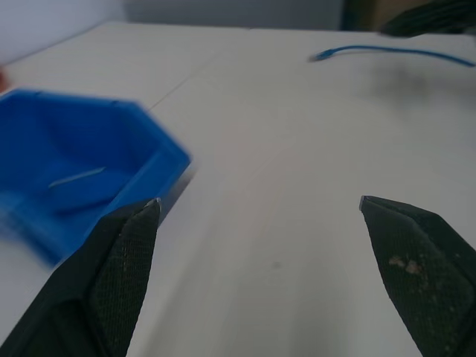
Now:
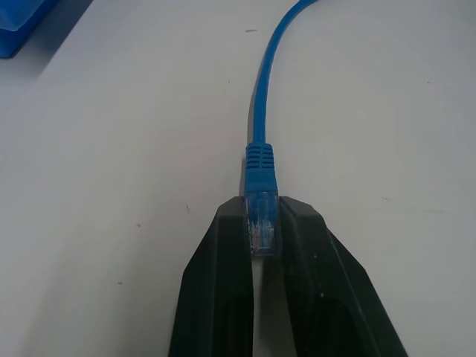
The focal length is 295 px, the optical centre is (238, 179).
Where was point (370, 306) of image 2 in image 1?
on the gripper
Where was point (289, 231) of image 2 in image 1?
on the gripper
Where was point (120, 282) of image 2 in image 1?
out of view
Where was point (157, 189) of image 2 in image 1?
out of view
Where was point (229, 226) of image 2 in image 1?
on the gripper
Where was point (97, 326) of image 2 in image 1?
out of view
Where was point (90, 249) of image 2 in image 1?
out of view
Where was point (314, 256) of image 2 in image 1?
on the gripper
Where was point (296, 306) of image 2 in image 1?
on the gripper
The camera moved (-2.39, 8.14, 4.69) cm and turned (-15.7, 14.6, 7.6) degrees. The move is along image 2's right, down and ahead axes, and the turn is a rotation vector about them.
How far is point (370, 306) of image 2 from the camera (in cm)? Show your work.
Same point in image 1: it moves with the camera, so can't triangulate
Depth by eye ~ 6.0 cm
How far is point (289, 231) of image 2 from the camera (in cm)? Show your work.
Same point in image 1: it moves with the camera, so can't triangulate
Depth by eye ~ 7.6 cm
